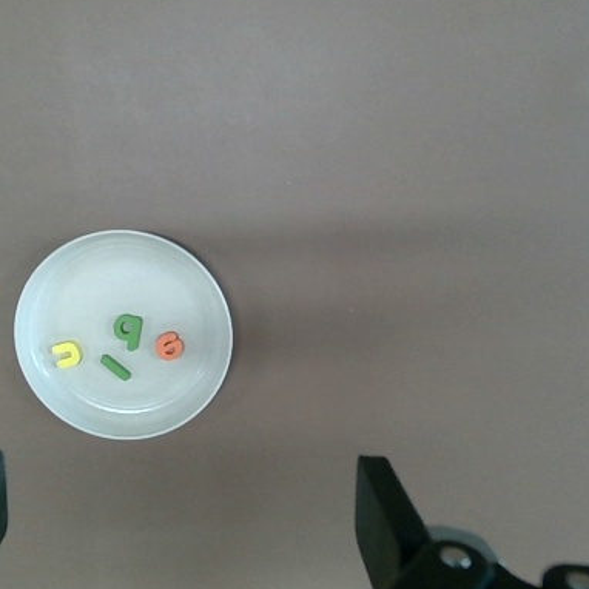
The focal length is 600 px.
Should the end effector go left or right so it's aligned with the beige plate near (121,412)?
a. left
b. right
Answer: a
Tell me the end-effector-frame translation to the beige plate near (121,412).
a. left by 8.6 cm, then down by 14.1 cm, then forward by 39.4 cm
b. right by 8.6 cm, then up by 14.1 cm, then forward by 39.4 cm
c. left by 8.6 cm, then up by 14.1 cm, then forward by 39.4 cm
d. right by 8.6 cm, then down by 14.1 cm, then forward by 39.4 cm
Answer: a
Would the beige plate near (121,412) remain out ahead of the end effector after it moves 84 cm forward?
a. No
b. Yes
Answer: a
